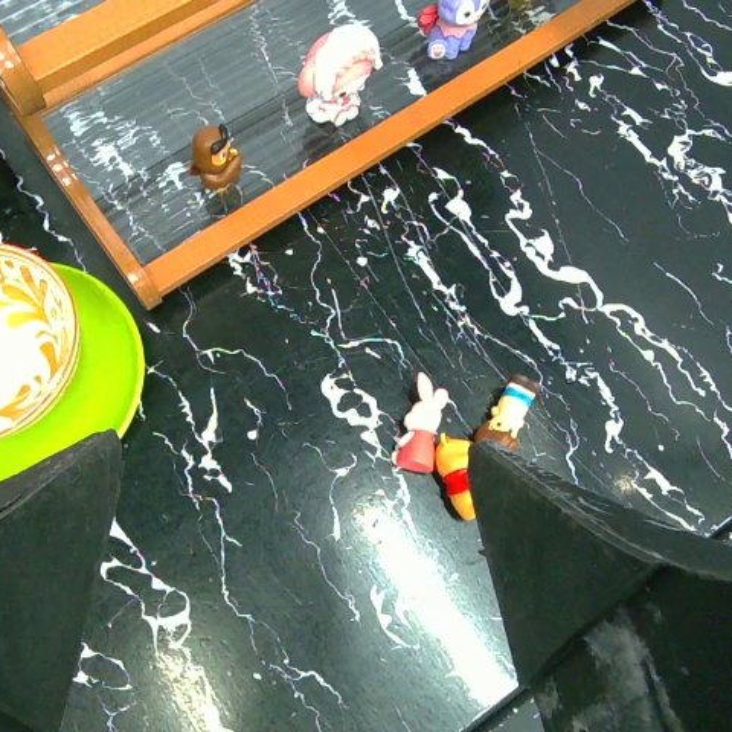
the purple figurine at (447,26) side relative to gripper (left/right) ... right
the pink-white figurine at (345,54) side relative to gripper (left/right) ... right
